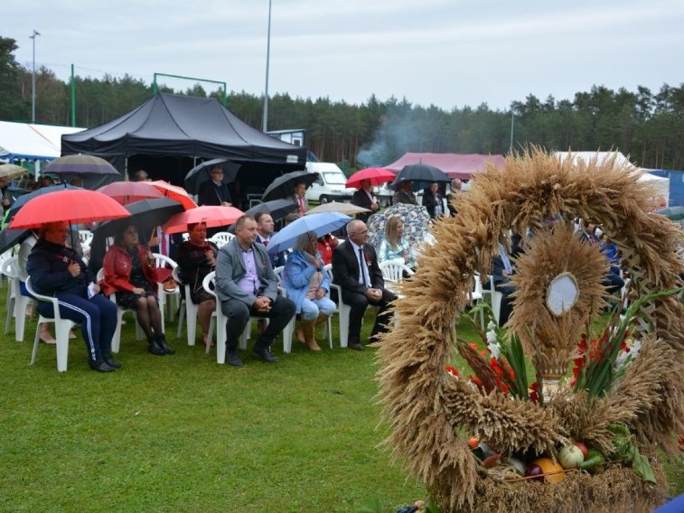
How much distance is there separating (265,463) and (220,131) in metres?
11.7

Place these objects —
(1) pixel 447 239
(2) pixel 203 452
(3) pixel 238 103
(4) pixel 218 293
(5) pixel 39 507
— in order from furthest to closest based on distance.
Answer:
(3) pixel 238 103 > (4) pixel 218 293 > (2) pixel 203 452 > (5) pixel 39 507 > (1) pixel 447 239

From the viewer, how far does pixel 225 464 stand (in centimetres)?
471

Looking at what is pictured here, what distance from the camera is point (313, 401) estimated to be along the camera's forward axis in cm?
612

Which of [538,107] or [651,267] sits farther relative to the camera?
[538,107]

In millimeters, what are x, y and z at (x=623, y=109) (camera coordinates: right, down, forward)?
(20921, -10931, 55075)

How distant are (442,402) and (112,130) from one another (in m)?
13.1

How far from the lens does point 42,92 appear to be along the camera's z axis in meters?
36.3

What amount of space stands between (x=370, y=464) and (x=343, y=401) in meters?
1.40

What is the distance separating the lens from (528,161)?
11.2 ft

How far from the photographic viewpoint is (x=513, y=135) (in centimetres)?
5820

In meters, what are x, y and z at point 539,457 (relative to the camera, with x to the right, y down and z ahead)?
(0.90, 0.92, 3.38)

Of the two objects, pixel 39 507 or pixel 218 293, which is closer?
pixel 39 507

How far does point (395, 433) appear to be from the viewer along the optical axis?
326 centimetres

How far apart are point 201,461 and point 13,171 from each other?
8.11 meters

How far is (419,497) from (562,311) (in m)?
1.45

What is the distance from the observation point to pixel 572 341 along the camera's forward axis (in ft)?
12.1

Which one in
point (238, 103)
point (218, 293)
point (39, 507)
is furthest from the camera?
point (238, 103)

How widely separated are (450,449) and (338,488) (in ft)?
4.92

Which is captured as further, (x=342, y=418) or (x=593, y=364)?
(x=342, y=418)

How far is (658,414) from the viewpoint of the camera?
12.0 feet

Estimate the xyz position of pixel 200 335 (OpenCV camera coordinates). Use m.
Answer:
(-1.61, 0.90, 8.37)

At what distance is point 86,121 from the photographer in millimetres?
37492
